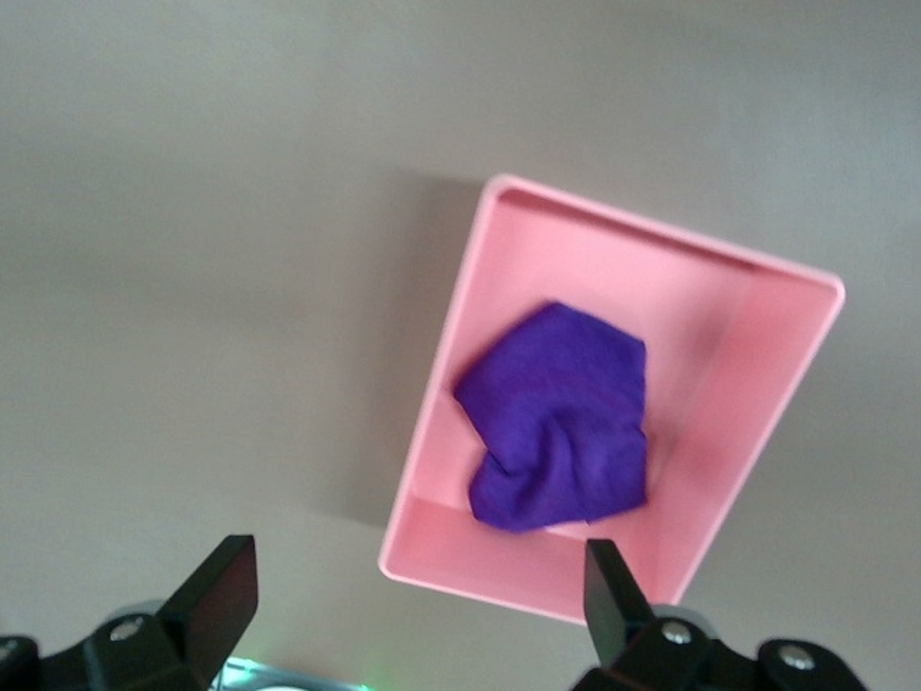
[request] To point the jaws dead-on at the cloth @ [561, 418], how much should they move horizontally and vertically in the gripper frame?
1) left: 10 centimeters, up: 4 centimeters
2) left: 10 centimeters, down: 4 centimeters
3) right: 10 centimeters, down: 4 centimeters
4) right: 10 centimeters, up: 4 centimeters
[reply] 3
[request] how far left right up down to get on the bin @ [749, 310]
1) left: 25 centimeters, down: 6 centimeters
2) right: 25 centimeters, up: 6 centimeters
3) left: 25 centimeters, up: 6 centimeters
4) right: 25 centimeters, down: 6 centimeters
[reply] 2
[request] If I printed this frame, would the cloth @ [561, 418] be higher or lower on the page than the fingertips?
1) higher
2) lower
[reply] 1
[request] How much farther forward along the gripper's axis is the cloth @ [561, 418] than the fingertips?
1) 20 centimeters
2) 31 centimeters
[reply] 2
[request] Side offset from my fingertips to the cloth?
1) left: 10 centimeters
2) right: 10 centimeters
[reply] 2
